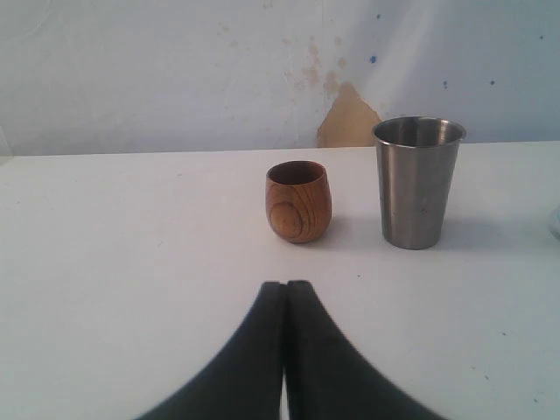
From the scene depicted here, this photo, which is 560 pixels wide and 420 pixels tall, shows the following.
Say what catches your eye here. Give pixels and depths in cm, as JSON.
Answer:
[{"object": "steel tumbler", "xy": [417, 184], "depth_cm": 39.8}, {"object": "wooden cup", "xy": [299, 201], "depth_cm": 43.0}]

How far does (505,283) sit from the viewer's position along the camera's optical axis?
1.270ft

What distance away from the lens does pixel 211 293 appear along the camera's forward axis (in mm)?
403

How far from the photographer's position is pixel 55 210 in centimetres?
58.5

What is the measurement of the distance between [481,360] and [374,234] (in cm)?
18.0

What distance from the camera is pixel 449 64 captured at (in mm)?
671

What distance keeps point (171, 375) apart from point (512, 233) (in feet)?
1.20

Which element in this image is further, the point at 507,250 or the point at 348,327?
the point at 507,250

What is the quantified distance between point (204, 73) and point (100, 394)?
0.53 meters

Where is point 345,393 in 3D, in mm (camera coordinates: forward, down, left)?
(67, 31, -10)

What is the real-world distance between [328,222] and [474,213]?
17.6 centimetres

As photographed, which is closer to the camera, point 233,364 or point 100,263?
point 233,364

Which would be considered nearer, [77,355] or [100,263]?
[77,355]

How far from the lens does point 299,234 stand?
449 mm

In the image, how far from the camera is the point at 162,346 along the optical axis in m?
0.35

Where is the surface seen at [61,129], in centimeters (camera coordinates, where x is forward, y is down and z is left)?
(80.8, -11.3, 40.3)

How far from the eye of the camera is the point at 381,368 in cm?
31.5

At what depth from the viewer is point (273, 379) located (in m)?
0.07
